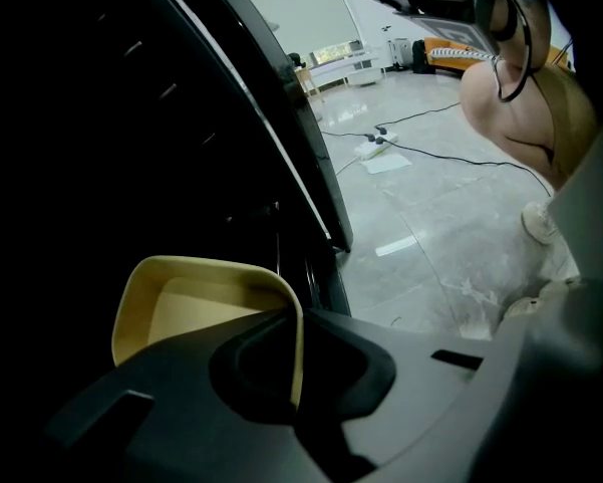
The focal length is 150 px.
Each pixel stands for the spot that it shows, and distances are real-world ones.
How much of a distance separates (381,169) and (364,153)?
161 mm

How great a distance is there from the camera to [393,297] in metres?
0.307

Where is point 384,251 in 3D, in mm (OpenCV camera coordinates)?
(218, 27, 373)

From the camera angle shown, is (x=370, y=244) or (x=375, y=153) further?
(x=375, y=153)

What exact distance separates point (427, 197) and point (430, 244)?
0.172m

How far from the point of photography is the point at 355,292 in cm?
34.9

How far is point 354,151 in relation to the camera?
0.681 metres

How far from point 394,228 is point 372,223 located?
0.066 metres

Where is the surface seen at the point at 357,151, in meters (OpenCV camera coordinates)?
(0.286, -0.449, 0.667)

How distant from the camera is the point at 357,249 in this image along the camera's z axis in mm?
408

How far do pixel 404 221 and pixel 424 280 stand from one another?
17.6cm

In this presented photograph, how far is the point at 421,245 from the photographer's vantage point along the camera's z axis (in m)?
0.335

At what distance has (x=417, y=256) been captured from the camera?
0.327m

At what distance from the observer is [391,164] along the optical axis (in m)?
0.530

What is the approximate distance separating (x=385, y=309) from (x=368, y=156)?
64.1 centimetres

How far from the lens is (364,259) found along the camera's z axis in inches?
15.15

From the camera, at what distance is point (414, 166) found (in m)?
0.474

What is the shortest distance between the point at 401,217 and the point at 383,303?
25.2 cm

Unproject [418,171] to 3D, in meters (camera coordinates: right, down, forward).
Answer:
(0.438, -0.255, 0.454)

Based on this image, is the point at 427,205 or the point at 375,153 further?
the point at 375,153
